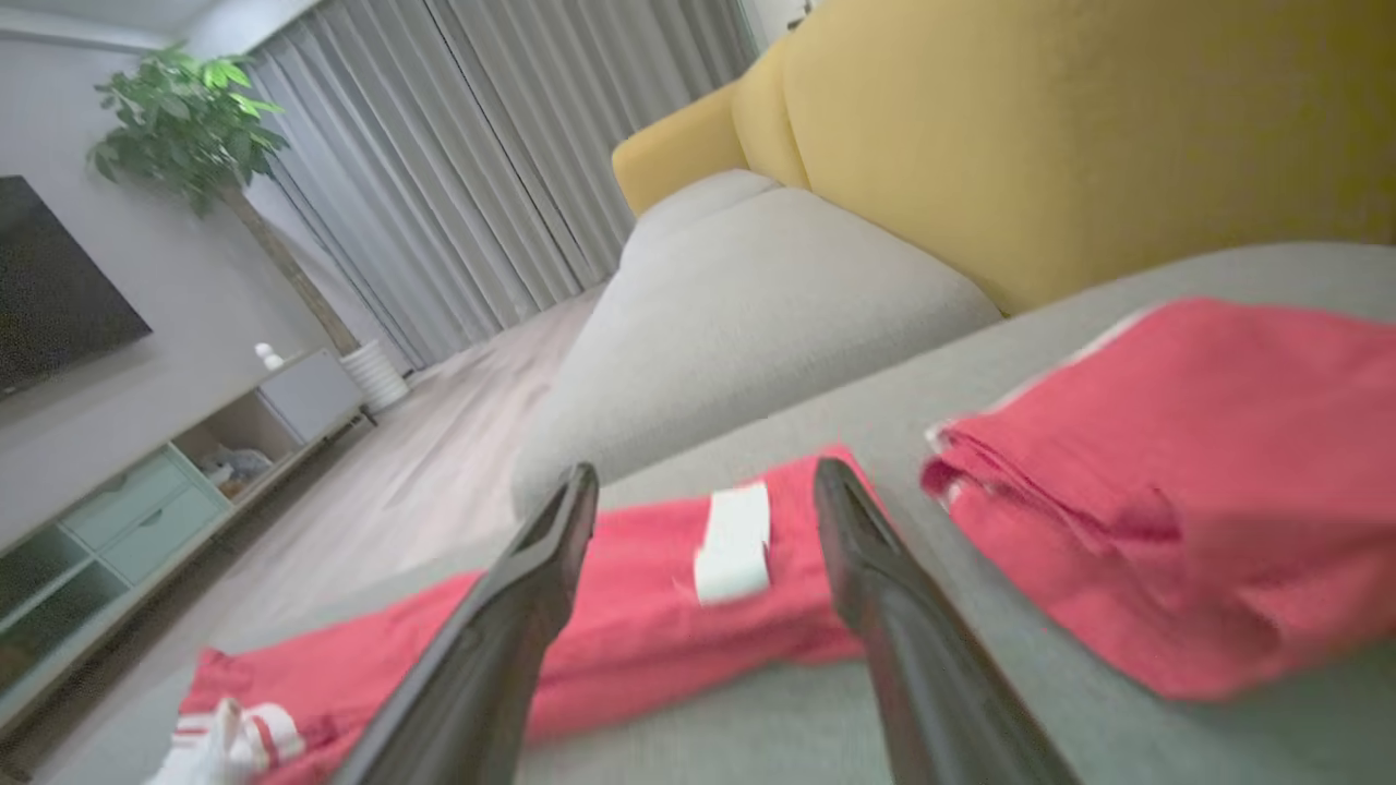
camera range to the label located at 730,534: 21.0cm
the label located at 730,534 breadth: 2.6cm
